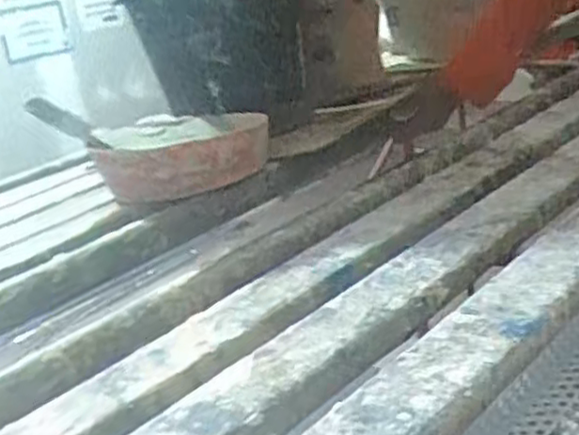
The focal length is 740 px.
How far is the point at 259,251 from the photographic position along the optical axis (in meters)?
0.743

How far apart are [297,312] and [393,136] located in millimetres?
466

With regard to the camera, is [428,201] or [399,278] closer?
[399,278]

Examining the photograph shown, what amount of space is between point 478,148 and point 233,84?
33.1 centimetres

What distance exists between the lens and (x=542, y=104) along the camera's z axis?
1105 millimetres

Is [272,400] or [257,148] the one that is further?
[257,148]

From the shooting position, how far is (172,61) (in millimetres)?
993

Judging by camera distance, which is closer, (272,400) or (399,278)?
(272,400)

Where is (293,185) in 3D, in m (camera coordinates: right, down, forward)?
(0.005, -0.039, 0.897)

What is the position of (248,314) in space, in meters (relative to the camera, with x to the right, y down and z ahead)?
(-0.034, 0.081, 0.619)

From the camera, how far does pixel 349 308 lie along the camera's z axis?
59.2cm

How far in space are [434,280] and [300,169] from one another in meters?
0.310

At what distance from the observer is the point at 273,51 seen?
984mm

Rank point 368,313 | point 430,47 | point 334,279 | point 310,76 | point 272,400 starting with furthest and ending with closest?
1. point 430,47
2. point 310,76
3. point 334,279
4. point 368,313
5. point 272,400

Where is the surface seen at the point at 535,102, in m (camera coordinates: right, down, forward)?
(0.366, -0.171, 1.098)

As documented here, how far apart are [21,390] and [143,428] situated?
5.19 inches

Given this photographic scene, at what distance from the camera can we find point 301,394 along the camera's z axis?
1.662ft

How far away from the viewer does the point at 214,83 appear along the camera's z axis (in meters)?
0.980

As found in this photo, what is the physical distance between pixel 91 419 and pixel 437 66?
1232 mm

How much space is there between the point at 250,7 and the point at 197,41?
3.20 inches

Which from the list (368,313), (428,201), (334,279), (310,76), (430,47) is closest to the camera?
(368,313)

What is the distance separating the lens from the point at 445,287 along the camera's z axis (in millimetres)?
613

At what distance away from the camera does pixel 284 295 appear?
0.633 metres
